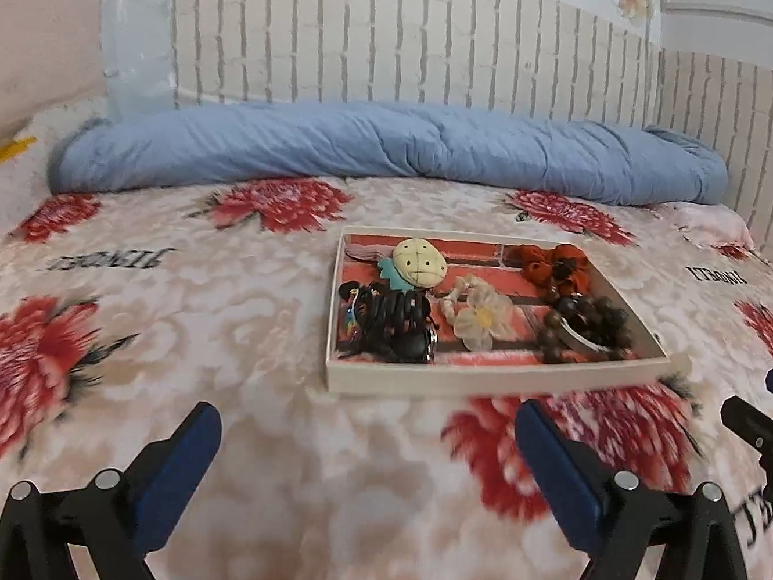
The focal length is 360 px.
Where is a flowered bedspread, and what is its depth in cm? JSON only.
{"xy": [351, 541], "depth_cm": 17.6}
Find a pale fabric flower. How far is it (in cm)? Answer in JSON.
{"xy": [483, 321], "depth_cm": 32.1}
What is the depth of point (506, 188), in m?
0.748
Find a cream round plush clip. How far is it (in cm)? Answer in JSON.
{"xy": [419, 263], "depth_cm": 37.0}
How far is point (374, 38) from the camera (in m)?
0.891
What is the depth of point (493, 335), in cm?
32.0
